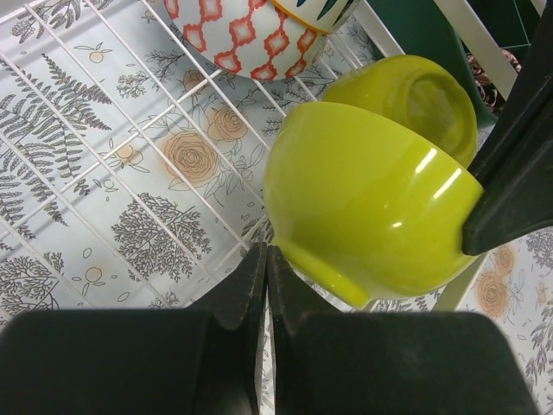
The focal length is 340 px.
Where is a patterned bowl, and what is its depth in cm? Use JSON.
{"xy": [246, 36], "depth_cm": 18.7}
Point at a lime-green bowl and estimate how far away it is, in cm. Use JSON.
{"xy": [369, 203], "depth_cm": 11.8}
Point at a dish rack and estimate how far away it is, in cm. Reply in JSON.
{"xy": [108, 226], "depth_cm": 21.4}
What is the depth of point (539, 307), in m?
0.354
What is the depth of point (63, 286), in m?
0.200
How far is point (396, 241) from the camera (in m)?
0.118
